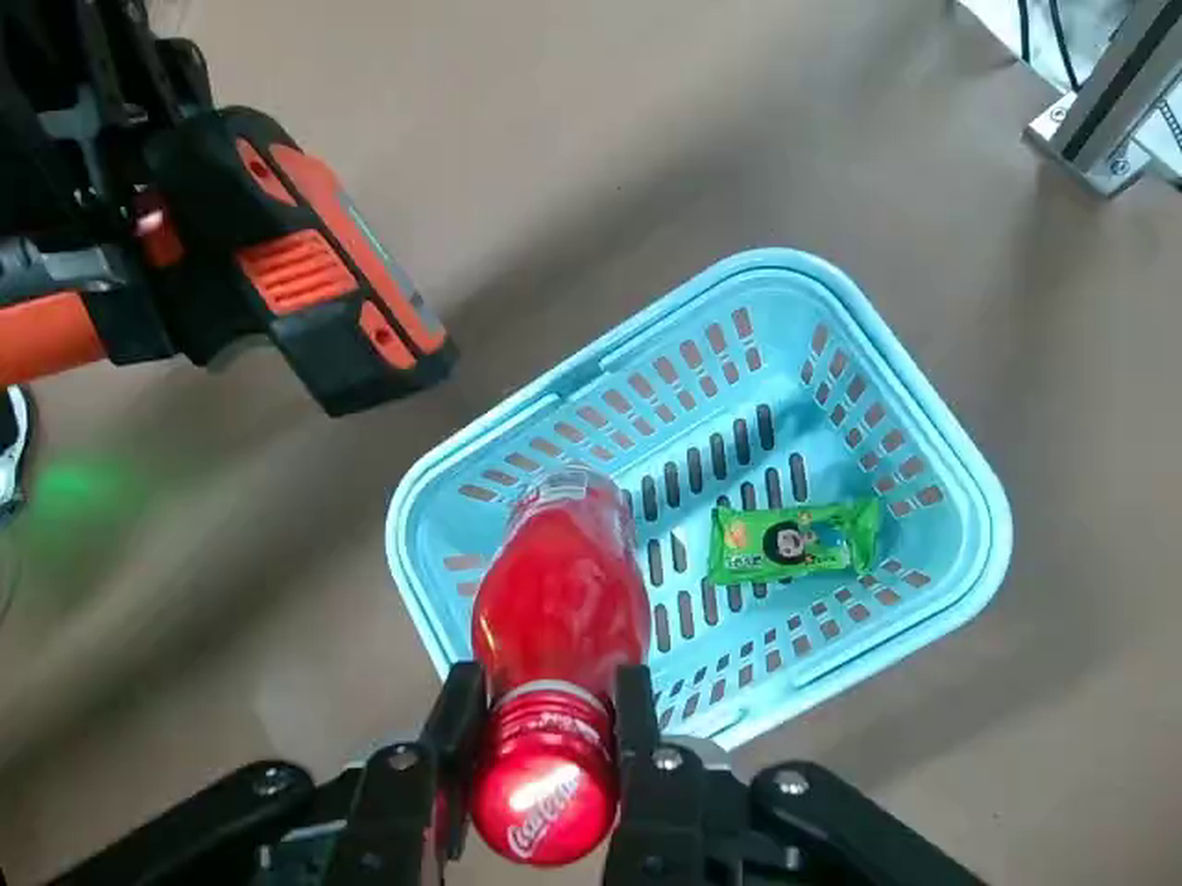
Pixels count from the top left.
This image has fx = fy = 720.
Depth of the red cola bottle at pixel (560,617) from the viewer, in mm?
approximately 165 mm
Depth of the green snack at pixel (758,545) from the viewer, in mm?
approximately 528 mm
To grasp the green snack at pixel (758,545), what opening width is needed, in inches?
approximately 1.9 in
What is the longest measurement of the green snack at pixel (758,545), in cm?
approximately 11.6 cm
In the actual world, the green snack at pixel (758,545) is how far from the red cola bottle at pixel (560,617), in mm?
approximately 387 mm
